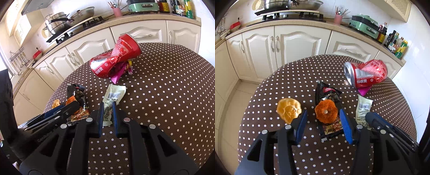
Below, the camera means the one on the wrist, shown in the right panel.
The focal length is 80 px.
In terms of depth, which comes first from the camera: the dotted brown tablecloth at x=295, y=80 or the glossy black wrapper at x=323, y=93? glossy black wrapper
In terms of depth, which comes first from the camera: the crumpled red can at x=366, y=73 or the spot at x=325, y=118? spot at x=325, y=118
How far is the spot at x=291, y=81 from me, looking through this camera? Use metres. 0.161
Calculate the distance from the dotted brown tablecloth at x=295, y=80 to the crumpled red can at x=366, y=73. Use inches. 5.7
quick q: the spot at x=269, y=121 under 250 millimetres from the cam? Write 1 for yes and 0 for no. 1
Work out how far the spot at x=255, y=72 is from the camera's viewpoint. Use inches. 27.6
